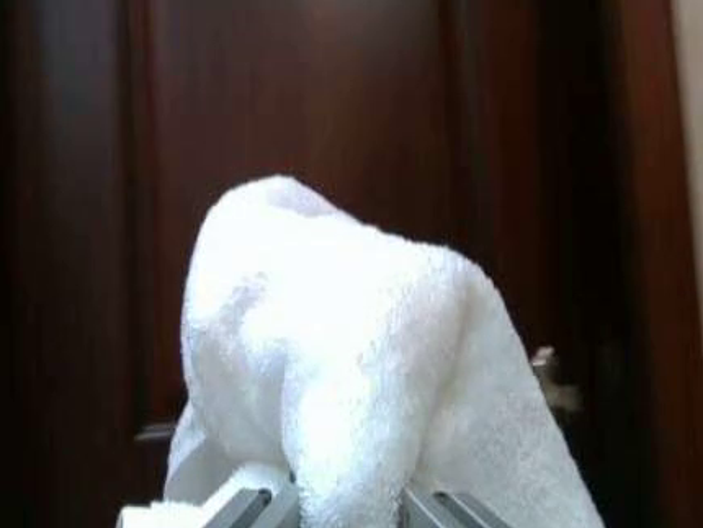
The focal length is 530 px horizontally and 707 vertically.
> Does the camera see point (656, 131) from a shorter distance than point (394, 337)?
No
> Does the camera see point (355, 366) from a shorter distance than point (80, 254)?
Yes
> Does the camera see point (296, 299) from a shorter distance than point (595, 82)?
Yes
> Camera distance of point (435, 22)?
76.1 cm
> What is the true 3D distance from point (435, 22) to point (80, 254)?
53.3 cm
